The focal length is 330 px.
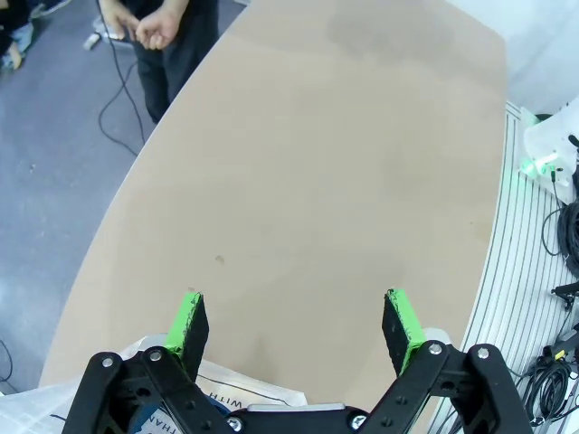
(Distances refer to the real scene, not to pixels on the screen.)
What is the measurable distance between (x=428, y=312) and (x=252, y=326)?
269 millimetres

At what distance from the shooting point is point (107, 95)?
142.4 cm

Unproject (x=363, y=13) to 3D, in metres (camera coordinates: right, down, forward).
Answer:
(0.159, -0.451, 0.599)

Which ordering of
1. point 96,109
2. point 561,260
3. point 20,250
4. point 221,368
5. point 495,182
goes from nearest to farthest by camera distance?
1. point 221,368
2. point 495,182
3. point 561,260
4. point 20,250
5. point 96,109

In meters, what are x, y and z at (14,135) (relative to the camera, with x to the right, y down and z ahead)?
(-1.522, -0.476, 1.308)

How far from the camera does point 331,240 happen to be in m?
0.475

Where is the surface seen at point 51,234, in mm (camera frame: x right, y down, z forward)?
(-1107, 63, 1238)

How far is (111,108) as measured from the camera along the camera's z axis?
1.411 m

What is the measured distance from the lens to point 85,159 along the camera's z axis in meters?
1.338

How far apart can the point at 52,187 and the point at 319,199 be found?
56.54 inches

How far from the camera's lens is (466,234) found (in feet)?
1.658

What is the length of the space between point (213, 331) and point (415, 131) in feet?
1.528

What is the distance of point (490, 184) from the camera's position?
1.758 feet

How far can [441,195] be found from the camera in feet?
1.688

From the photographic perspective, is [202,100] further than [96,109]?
No

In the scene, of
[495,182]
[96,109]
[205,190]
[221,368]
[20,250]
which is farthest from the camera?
[96,109]

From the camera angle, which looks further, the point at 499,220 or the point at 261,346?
the point at 499,220

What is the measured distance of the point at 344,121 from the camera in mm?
524

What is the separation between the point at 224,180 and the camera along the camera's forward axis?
478mm

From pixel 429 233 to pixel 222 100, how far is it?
1.318 feet

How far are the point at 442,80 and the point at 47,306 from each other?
166.8 cm

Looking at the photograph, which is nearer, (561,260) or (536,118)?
(561,260)

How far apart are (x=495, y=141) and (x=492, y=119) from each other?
0.177 feet
